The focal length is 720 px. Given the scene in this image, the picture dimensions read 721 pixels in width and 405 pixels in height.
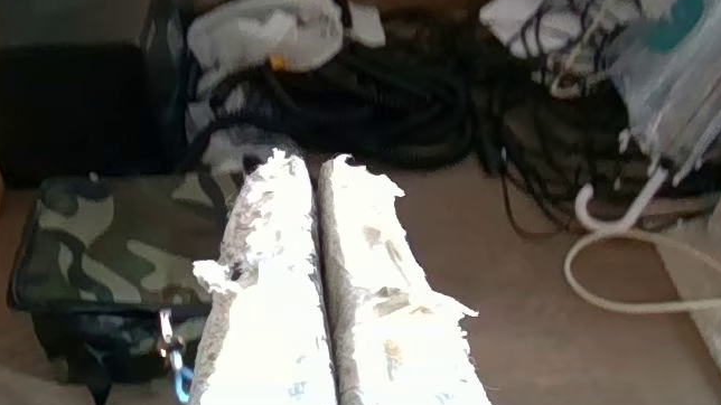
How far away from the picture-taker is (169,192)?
802mm

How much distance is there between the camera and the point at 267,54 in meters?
1.10

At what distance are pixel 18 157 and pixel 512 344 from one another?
2.340ft

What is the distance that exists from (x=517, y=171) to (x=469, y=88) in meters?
0.16

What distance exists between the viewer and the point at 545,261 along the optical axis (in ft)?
3.14

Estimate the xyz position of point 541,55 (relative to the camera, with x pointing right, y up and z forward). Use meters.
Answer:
(0.265, 0.219, 1.149)

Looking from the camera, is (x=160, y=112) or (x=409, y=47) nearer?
(x=160, y=112)

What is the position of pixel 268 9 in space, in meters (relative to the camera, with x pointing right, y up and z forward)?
(-0.149, 0.305, 1.152)

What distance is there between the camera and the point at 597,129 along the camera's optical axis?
1106 millimetres

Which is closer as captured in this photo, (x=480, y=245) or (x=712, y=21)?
(x=712, y=21)

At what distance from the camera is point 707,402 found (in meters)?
0.82

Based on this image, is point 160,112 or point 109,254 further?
point 160,112

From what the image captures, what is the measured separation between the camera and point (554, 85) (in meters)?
1.09

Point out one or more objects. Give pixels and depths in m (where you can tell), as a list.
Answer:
- bag (112, 269): 0.725 m
- folded transparent umbrella (718, 45)

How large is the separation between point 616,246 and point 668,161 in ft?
0.46

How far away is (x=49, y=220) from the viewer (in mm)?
768

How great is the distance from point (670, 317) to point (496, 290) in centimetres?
19.5

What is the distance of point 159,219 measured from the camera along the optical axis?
2.537 feet
